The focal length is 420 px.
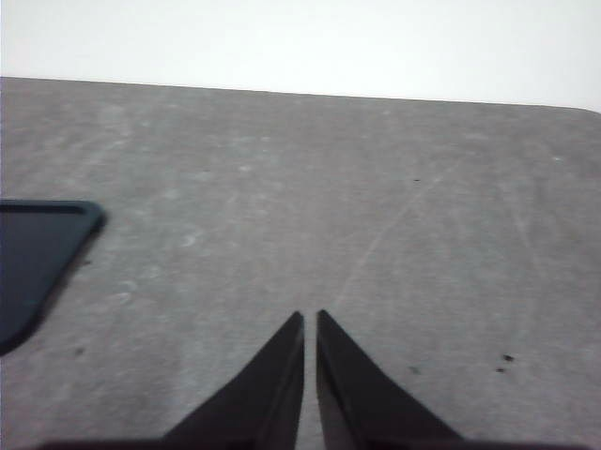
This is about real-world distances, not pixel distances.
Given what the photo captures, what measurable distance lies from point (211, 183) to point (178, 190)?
34mm

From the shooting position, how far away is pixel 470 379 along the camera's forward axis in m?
0.254

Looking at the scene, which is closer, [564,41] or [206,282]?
[206,282]

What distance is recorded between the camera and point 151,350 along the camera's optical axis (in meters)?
0.256

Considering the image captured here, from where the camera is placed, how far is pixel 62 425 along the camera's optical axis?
8.40 inches

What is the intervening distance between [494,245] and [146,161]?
362 millimetres

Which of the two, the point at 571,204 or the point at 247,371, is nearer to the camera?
the point at 247,371

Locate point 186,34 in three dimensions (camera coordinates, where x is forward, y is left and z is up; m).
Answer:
(0.659, 0.188, 0.295)

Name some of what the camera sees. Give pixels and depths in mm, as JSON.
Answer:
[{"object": "black tray", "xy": [33, 254], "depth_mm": 315}]

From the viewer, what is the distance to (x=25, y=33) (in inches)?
25.63

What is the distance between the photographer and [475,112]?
27.13 inches

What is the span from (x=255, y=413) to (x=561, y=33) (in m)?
0.790

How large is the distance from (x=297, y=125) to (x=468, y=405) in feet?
1.434

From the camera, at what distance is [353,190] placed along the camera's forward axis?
0.441 metres

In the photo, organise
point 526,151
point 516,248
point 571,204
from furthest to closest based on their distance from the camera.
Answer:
1. point 526,151
2. point 571,204
3. point 516,248

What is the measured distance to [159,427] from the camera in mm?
217

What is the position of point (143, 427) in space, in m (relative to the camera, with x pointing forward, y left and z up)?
(0.216, 0.084, -0.103)

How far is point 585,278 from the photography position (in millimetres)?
342
